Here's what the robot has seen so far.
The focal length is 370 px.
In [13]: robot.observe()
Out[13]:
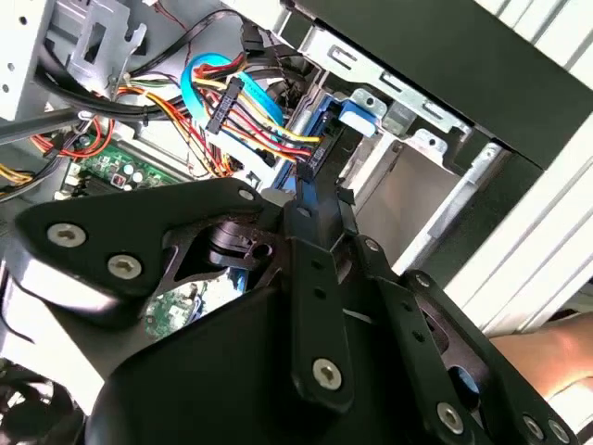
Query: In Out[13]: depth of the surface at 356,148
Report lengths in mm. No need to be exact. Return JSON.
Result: {"value_mm": 182}
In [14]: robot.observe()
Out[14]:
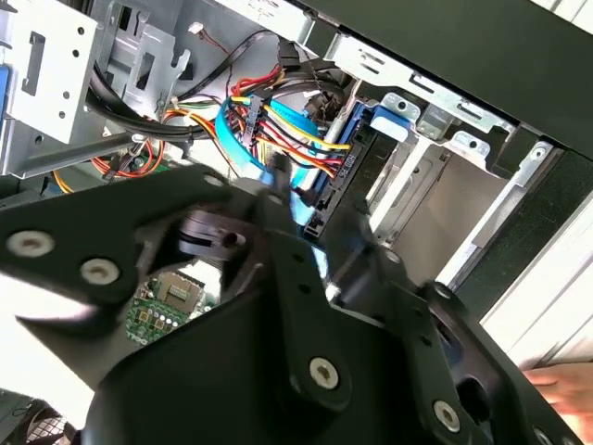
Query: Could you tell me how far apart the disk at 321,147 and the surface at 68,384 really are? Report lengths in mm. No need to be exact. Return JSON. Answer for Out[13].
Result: {"value_mm": 134}
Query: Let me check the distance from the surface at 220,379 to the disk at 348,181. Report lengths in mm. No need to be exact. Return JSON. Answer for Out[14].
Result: {"value_mm": 132}
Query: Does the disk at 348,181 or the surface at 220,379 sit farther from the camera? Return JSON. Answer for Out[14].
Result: {"value": "disk at 348,181"}
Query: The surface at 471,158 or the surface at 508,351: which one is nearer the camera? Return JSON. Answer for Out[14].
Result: {"value": "surface at 471,158"}
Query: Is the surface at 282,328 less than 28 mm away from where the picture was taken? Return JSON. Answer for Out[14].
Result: {"value": false}
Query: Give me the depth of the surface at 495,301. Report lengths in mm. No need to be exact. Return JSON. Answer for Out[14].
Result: {"value_mm": 169}
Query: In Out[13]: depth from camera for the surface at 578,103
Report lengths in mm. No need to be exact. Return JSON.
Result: {"value_mm": 154}
